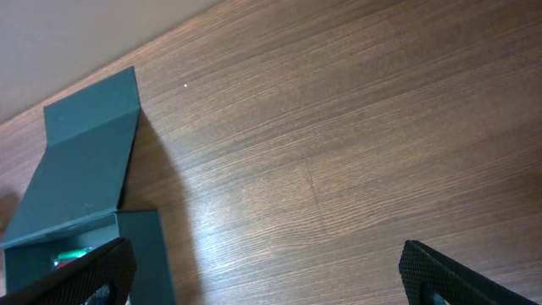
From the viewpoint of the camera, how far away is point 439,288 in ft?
0.243

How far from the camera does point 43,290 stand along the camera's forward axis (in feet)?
0.194

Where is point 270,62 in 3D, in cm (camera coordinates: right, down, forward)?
(0.3, -12.8, 39.4)

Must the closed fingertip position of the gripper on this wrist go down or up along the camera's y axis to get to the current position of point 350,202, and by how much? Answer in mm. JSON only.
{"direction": "down", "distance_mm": 27}

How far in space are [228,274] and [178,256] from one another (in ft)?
0.258

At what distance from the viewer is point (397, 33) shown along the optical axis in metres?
0.354

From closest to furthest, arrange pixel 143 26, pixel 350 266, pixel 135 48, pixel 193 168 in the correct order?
pixel 350 266, pixel 193 168, pixel 143 26, pixel 135 48

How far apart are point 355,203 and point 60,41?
48.0cm

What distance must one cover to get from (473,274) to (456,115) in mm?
314

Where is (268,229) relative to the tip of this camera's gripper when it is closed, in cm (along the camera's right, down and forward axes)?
(0.1, 6.7, 26.5)

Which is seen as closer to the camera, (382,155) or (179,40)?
(382,155)

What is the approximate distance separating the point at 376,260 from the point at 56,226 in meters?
0.405

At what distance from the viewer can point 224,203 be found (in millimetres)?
380

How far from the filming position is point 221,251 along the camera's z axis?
1.219 ft

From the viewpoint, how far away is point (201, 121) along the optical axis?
40.9cm

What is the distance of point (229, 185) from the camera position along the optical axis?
38.3 cm

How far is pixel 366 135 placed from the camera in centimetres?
34.5

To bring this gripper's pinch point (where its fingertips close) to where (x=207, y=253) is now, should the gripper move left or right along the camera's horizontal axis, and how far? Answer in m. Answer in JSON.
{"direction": "left", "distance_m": 0.083}

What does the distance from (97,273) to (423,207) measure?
0.334 meters

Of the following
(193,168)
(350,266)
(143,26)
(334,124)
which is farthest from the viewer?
(143,26)

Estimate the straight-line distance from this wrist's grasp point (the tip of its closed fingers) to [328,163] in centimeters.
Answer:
26.9

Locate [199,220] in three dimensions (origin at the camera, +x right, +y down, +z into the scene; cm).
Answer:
(-9.7, 9.7, 38.7)

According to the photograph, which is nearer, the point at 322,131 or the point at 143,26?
the point at 322,131

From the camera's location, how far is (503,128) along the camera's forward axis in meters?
0.308

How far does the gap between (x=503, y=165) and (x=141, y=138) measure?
48.3 centimetres

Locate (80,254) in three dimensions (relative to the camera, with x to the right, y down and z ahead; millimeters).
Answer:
(-290, 158, 418)
